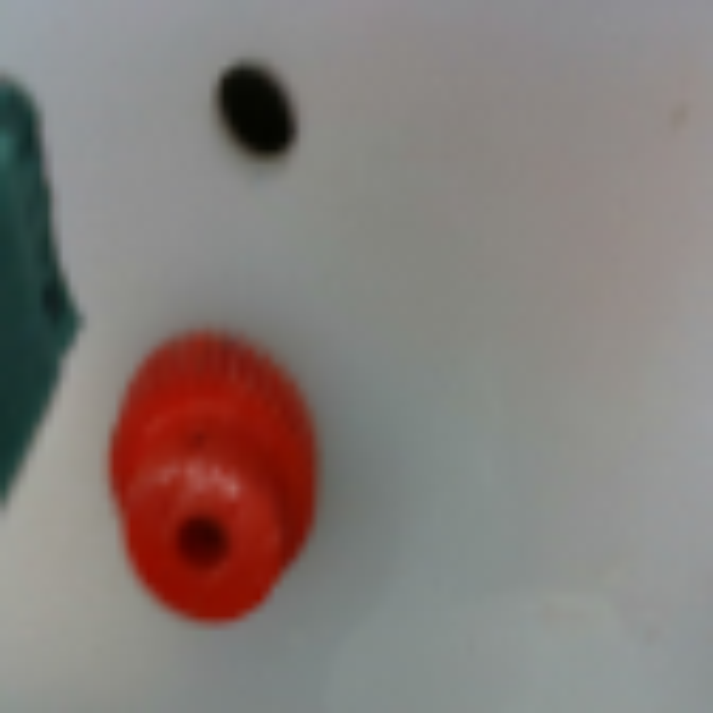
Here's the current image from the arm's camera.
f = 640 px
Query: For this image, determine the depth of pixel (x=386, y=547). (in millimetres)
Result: I'd say 255 millimetres.
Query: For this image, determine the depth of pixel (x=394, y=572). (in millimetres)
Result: I'd say 258 millimetres.
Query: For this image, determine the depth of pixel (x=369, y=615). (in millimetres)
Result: I'd say 262 millimetres.
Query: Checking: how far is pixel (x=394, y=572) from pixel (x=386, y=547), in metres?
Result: 0.013 metres or so.
